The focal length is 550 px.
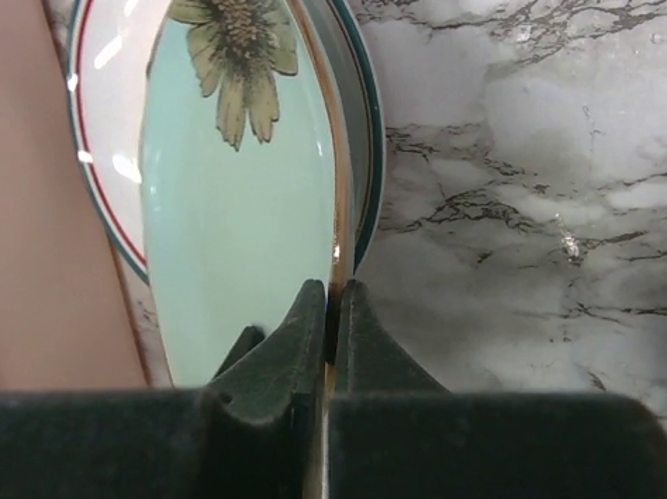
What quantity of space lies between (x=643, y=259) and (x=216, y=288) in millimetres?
160

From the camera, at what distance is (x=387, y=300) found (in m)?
0.251

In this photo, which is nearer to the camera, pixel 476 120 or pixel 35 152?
pixel 476 120

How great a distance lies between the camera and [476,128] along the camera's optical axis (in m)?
0.203

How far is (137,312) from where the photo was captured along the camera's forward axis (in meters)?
0.371

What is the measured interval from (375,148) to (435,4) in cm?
5.7

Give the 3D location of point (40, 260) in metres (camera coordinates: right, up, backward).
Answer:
(-0.163, -0.006, -0.315)

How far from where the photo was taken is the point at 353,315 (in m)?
0.115

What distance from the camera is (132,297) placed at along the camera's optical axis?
0.368 meters

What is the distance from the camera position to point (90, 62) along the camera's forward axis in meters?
0.291

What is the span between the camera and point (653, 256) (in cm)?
18.1

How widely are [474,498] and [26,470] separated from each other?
0.084 feet

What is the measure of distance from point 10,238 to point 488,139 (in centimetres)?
25.2

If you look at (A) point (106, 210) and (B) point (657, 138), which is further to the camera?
(A) point (106, 210)

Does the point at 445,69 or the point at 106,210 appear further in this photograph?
the point at 106,210

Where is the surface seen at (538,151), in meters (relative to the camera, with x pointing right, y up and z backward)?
(0.073, 0.035, -0.192)

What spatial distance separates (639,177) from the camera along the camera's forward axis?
0.176 metres

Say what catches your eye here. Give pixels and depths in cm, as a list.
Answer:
- white plate (106, 93): 29.6 cm
